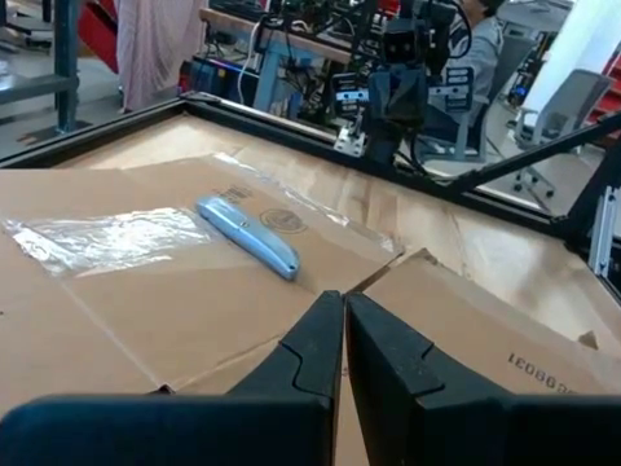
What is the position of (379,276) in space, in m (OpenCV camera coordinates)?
(0.071, 0.045, 0.433)

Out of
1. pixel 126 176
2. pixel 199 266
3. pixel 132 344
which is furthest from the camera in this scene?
pixel 126 176

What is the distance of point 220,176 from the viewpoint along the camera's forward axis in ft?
1.741

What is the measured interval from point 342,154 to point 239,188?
295 millimetres

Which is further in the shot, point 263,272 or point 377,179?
point 377,179

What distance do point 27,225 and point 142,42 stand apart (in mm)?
2943

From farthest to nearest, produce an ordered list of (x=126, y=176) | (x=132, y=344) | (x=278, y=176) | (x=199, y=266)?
1. (x=278, y=176)
2. (x=126, y=176)
3. (x=199, y=266)
4. (x=132, y=344)

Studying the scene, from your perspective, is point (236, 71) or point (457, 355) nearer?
point (457, 355)

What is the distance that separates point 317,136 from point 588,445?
2.636 feet

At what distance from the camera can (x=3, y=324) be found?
9.69 inches

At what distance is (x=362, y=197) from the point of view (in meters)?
0.662

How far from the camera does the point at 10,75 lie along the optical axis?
1.671 meters

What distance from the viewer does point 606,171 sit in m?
0.705

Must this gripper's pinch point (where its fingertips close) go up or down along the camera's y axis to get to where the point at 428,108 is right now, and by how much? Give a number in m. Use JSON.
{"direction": "up", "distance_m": 0.188}

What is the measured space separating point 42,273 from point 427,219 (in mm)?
528

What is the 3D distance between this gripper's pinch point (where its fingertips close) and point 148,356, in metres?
0.195

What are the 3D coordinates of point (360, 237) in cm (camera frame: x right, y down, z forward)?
(5.9, 0.5, 50.2)

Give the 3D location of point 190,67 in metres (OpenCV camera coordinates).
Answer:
(-0.781, -1.075, 2.712)

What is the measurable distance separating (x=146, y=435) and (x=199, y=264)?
33.7cm

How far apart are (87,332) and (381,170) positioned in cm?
59.4

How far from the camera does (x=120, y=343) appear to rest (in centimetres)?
26.0

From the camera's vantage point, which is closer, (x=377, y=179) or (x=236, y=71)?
(x=377, y=179)

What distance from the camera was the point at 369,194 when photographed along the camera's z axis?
0.676 metres

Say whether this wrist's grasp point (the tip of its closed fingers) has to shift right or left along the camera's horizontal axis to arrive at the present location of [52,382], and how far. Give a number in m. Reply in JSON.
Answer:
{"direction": "left", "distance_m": 0.149}

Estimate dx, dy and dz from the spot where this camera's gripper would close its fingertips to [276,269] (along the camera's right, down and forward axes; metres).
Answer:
(-0.040, 0.014, 0.275)

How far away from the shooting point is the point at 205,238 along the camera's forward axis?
1.307 ft

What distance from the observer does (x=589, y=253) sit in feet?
2.331
